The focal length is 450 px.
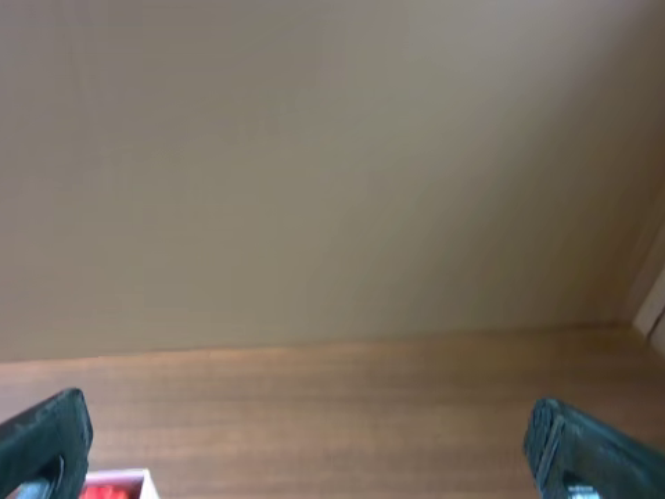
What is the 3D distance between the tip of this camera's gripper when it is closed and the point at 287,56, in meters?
0.449

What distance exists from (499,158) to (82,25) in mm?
488

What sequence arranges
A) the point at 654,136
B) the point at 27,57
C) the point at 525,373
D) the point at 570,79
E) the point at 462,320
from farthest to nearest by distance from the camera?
the point at 462,320, the point at 525,373, the point at 654,136, the point at 570,79, the point at 27,57

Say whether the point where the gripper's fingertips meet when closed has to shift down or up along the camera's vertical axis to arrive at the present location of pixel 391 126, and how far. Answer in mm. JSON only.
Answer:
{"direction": "up", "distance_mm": 178}

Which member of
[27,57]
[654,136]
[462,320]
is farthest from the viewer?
[462,320]

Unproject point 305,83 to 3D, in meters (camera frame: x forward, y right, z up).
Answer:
(0.490, -0.030, 0.181)

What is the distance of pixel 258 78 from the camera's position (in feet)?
1.580

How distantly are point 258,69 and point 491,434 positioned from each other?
51.4 cm

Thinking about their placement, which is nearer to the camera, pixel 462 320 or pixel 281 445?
pixel 281 445

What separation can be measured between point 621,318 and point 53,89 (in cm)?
86.0

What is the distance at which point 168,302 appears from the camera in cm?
63.7

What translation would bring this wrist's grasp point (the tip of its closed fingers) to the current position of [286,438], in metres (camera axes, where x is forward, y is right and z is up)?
(0.466, -0.055, -0.203)

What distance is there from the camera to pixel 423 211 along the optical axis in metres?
0.596

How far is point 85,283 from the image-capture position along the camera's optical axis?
605mm

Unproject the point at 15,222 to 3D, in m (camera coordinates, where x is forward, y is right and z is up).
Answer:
(0.545, -0.397, 0.034)

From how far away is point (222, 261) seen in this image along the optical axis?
607 millimetres

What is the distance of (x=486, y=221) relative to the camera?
61.5cm

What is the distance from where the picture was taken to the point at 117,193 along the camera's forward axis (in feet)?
1.763

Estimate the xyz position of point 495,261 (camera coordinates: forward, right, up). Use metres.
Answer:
(0.654, 0.233, -0.017)

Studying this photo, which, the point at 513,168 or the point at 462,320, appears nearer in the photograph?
the point at 513,168

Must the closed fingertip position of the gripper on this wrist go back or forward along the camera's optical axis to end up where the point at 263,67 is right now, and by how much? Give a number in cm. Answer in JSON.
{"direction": "forward", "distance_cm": 38.1}

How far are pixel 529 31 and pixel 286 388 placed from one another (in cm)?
52.9

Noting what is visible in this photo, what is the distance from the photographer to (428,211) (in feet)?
1.959

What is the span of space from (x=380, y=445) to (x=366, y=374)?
0.116 meters

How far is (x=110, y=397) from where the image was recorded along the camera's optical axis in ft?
2.009

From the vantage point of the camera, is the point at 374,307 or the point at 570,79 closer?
the point at 570,79

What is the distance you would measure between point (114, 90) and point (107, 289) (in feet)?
0.911
